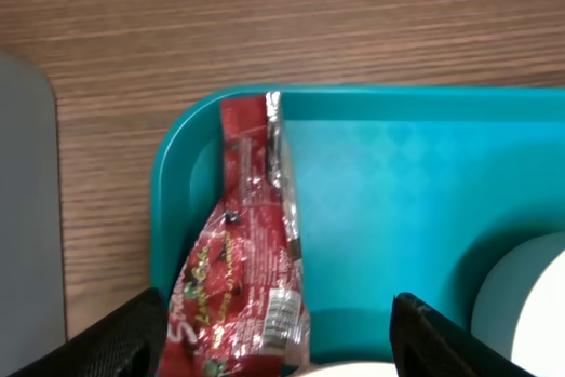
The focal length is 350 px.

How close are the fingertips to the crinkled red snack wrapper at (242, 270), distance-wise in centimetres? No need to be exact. 7
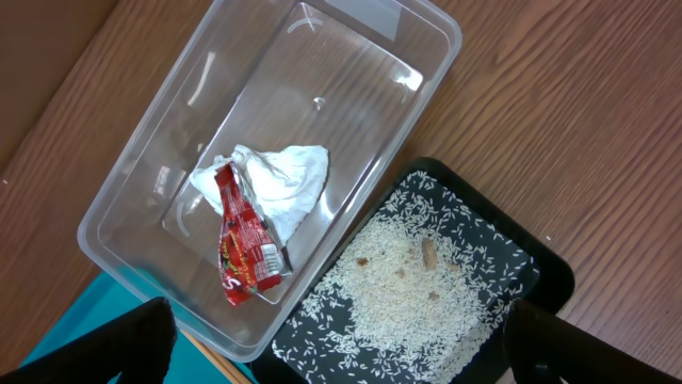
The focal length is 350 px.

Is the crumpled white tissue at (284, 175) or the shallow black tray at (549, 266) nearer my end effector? crumpled white tissue
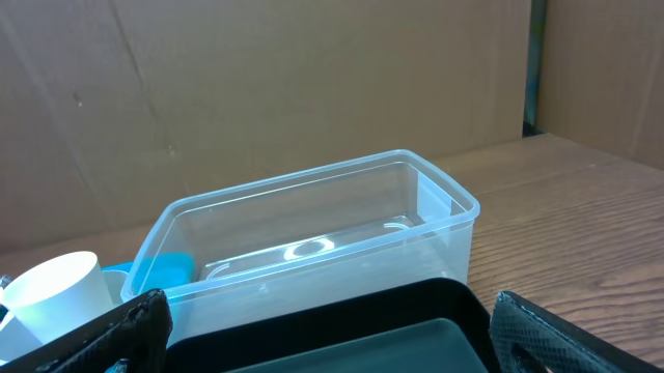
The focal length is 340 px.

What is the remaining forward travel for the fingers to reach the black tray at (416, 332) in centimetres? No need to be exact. 15
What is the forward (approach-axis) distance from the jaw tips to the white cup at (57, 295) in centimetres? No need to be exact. 15
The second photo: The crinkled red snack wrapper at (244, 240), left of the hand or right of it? left
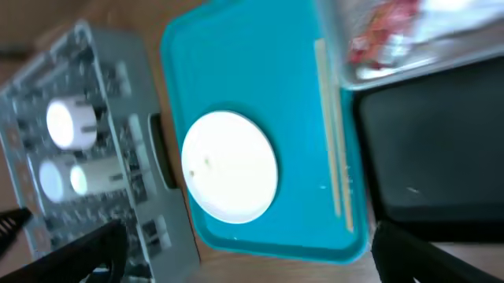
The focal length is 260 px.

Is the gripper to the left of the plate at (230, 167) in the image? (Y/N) N
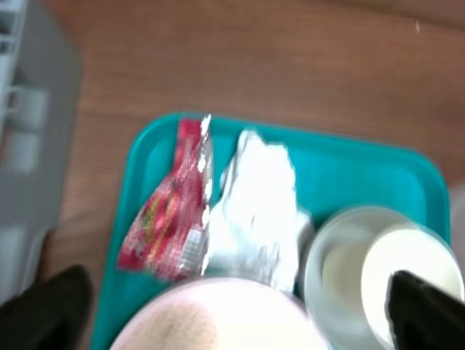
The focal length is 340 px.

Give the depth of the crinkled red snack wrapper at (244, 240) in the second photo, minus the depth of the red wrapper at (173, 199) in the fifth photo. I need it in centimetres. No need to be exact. 6
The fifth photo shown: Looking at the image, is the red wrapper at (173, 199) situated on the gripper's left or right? left
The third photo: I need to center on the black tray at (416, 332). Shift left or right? right
